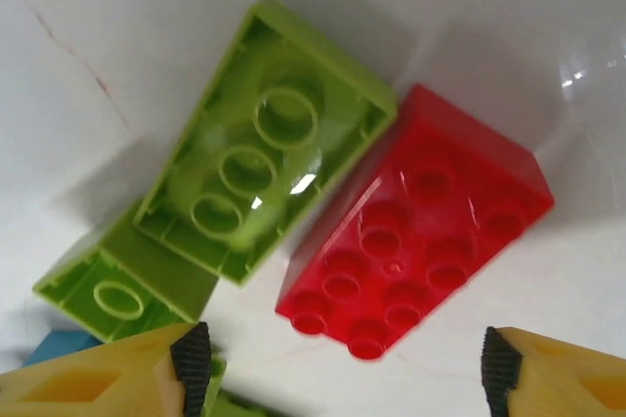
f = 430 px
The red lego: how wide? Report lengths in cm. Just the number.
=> 3.3
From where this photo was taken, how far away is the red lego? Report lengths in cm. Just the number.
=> 7.9
